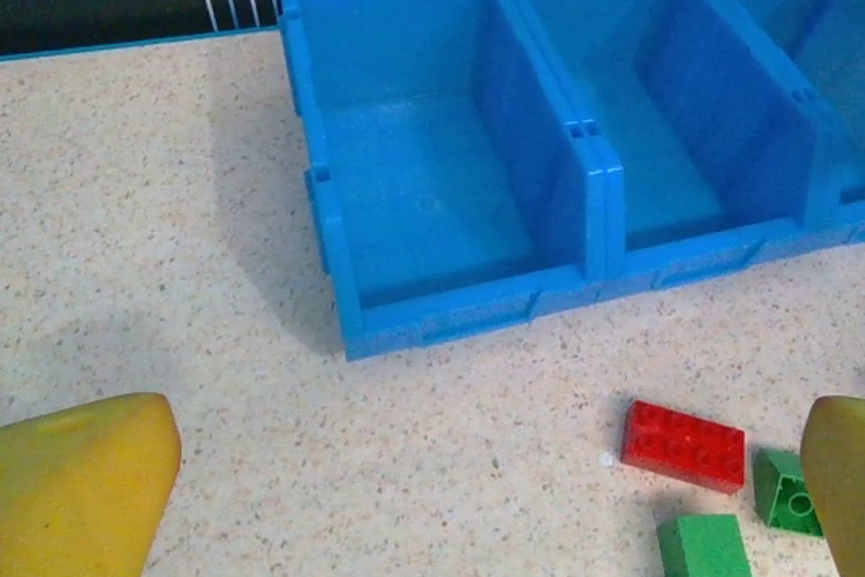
From the blue tray @ (545, 135), the jaws are off to the left as seen in the photo.
Moving the blue tray @ (545, 135) over to the red lego @ (681, 446) requires a horizontal shift in the frame to the right.
To place the green brick @ (702, 548) at the blue tray @ (545, 135), the robot would have to move it horizontally to the left in the image.
Vertical direction in the photo, the green brick @ (702, 548) to the blue tray @ (545, 135): up.
